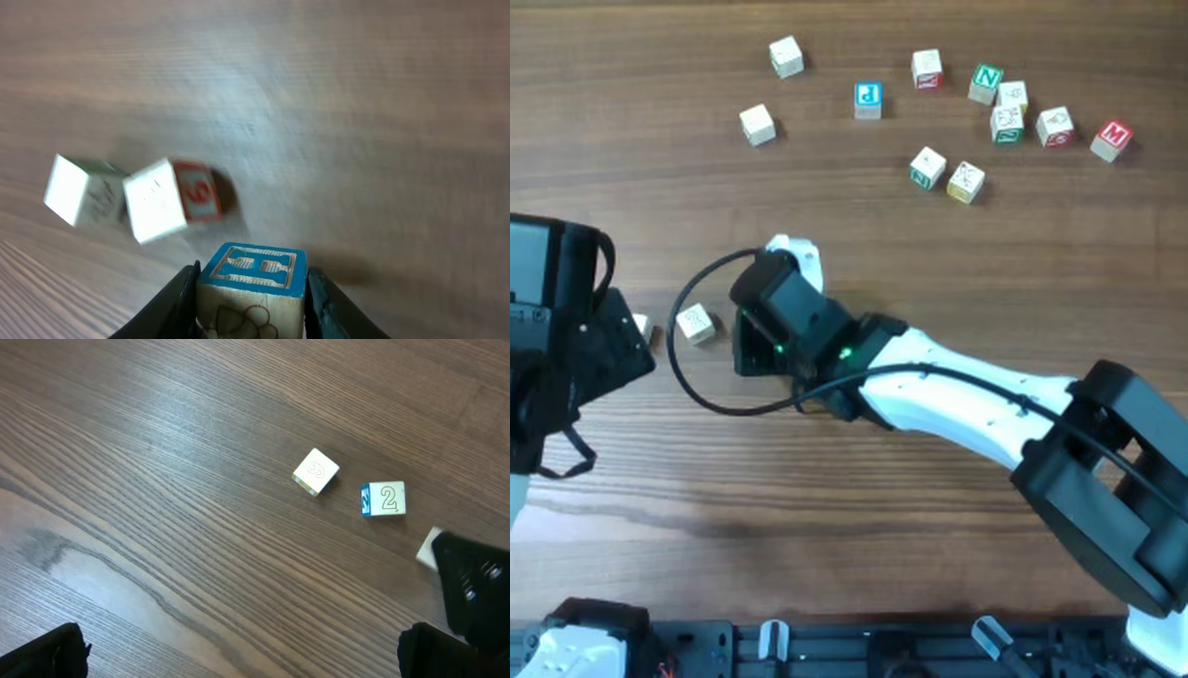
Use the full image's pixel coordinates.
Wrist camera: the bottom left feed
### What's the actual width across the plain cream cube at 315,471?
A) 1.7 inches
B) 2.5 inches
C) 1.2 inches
C)

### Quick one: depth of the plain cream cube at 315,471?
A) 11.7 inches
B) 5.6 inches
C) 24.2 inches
A)

